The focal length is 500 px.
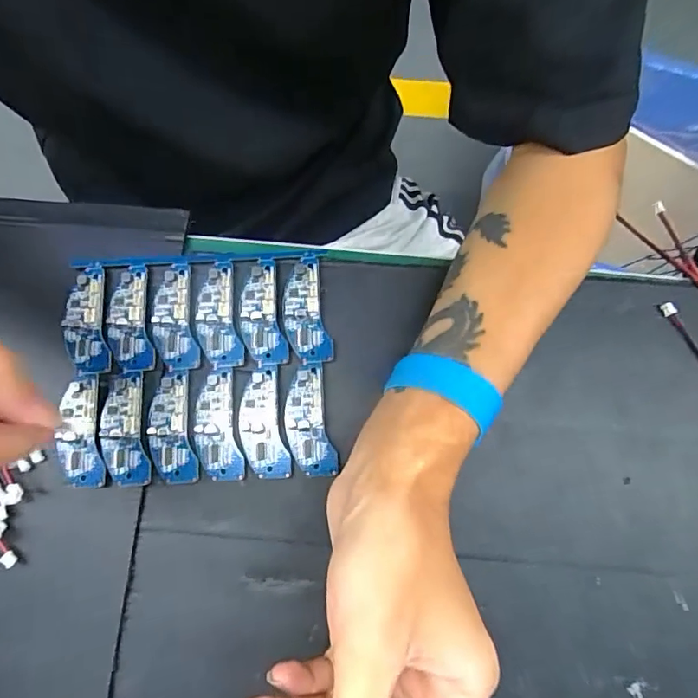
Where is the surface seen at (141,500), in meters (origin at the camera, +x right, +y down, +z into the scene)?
(-0.118, 0.086, 0.282)

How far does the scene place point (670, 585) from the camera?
0.268 meters

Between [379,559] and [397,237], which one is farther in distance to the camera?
[397,237]

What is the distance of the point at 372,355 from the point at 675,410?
0.179 meters

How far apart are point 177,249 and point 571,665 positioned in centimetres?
32.7

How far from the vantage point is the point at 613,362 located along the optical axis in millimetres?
294

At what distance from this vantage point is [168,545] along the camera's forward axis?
0.277 m

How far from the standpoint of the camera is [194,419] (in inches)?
11.27

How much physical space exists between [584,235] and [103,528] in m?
0.302

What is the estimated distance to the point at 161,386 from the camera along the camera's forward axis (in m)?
0.290

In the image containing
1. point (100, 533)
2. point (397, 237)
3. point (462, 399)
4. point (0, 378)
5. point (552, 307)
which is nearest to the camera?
point (0, 378)

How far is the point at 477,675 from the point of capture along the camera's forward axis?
17.8 cm

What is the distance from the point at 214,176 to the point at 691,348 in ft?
1.158

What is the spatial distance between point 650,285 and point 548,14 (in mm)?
163

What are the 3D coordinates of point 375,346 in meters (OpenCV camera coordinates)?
(0.016, -0.001, 0.303)

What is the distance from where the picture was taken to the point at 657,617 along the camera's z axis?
266mm

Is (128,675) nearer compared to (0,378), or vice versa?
(0,378)

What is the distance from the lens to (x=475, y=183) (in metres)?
0.915

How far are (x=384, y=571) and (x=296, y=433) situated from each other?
0.395 feet

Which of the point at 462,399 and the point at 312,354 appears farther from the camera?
the point at 312,354

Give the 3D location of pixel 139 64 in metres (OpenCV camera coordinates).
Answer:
(-0.130, -0.177, 0.309)

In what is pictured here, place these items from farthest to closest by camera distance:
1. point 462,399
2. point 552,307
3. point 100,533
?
1. point 100,533
2. point 552,307
3. point 462,399

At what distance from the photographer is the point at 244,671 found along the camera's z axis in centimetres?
25.9
